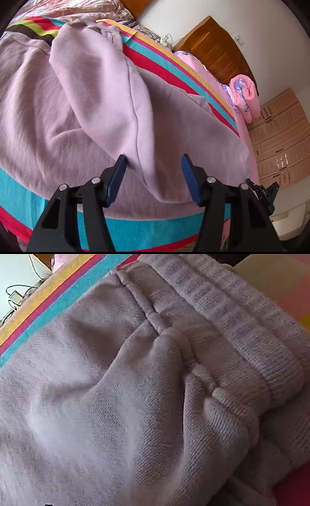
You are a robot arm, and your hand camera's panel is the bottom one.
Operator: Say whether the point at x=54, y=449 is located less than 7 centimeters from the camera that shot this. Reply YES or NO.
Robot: NO
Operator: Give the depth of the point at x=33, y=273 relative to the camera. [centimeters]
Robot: 146.8 centimeters
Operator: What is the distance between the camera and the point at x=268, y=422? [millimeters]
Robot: 124 millimeters
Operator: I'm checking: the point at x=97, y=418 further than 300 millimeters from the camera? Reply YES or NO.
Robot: NO
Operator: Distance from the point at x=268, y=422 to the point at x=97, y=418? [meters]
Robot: 0.081 meters
